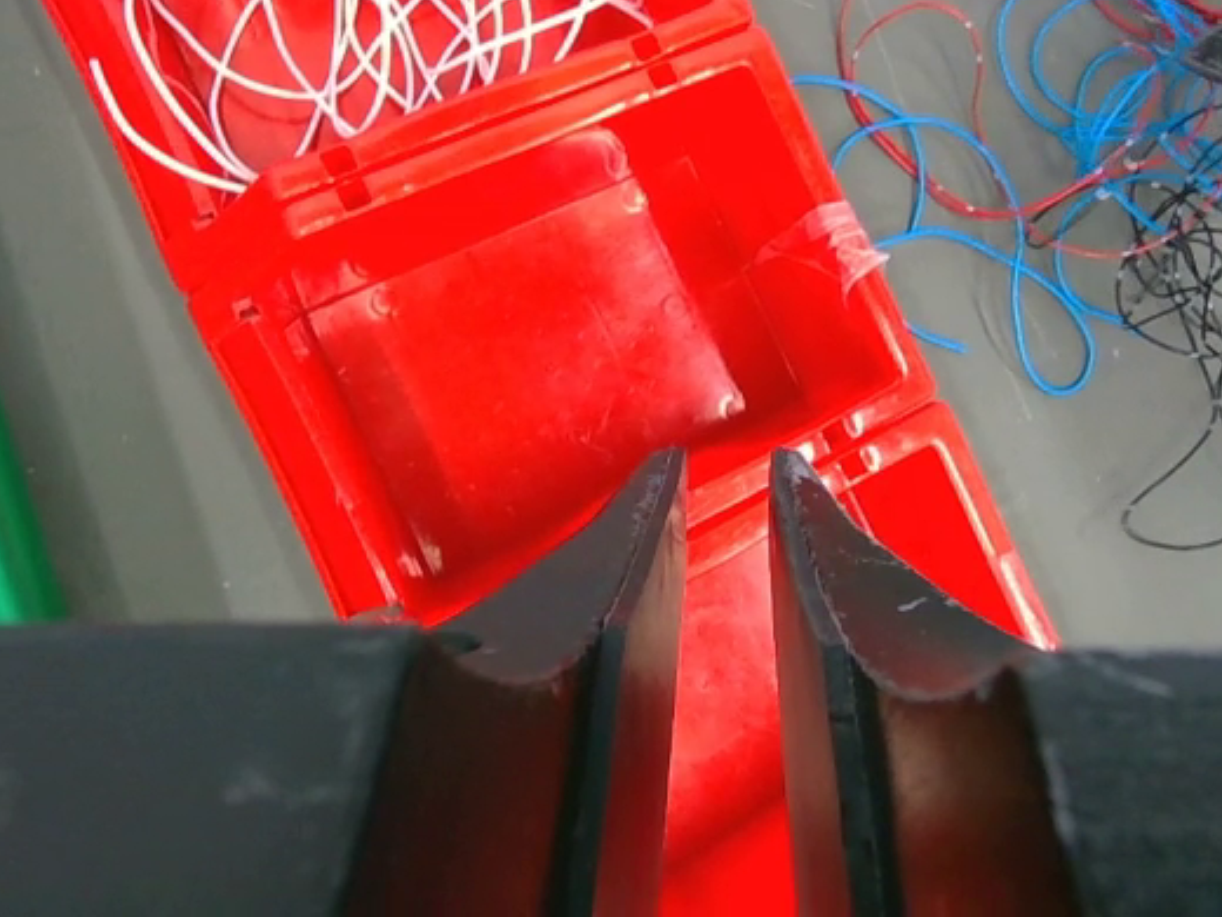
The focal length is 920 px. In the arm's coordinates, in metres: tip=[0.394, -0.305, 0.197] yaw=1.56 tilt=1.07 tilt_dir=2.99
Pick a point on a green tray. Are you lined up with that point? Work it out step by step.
Green tray: at (3, 574)
Spot straight below the gripper: (597, 499)
Gap right in the picture ≈ -0.151 m
Gap up in the picture ≈ -0.021 m
Picture right, in the arm's axes = (cos(yaw), sin(yaw)) = (cos(1.56), sin(1.56)) = (0.011, 1.000)
Picture up, in the arm's axes = (-sin(yaw), cos(yaw)) = (-1.000, 0.011)
Move = gap right · picture right + gap up · picture up = -0.151 · (0.011, 1.000) + (-0.021) · (-1.000, 0.011) = (0.019, -0.151) m
Target = tip + move = (0.394, -0.305) + (0.019, -0.151) = (0.413, -0.456) m
Distance to move = √(0.019² + (-0.151)²) = 0.152 m
Lined up (within 0.02 m)? 0.152 ≥ 0.02, so no
